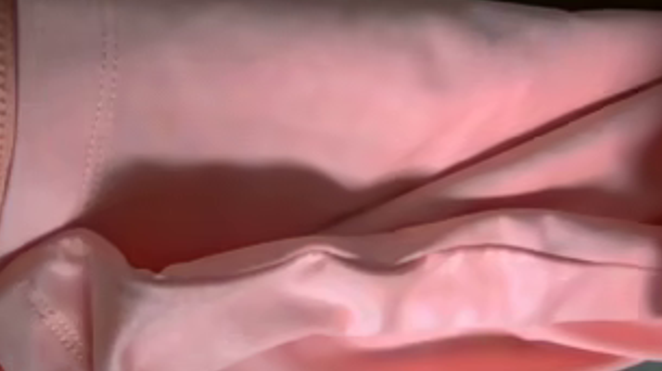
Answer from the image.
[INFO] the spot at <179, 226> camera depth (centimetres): 16.3
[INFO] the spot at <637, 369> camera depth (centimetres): 34.0
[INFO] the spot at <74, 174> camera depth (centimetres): 14.1
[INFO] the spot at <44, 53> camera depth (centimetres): 12.4
